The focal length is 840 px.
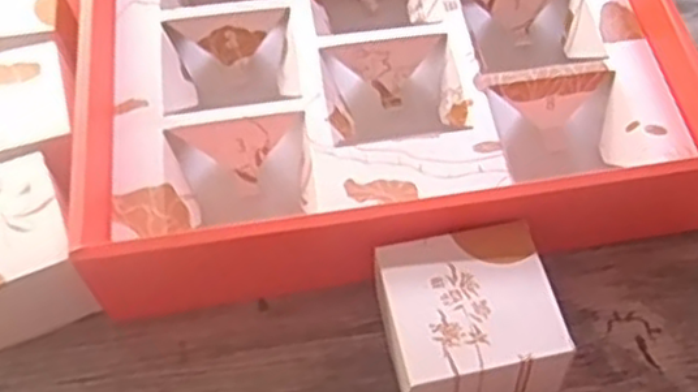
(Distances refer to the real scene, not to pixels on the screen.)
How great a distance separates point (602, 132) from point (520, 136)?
0.176 ft

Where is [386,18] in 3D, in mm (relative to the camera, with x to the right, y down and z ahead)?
(30, -131, 648)

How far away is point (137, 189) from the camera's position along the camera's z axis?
510mm

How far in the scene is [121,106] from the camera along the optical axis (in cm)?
55.6

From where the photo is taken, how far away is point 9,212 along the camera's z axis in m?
0.491

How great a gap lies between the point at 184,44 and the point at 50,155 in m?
0.134

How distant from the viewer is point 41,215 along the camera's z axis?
48.9cm

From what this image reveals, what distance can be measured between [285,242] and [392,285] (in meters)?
0.065

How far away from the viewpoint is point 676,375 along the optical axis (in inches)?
17.66

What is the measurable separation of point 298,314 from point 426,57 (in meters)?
0.209

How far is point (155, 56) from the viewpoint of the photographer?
583 mm

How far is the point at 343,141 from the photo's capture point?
534 millimetres

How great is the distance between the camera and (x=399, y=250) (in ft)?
1.491

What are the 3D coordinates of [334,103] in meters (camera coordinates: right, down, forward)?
(-0.007, -0.059, 0.559)

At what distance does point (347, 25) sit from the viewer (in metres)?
0.651

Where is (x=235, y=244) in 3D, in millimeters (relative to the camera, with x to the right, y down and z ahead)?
(-59, 27, 463)
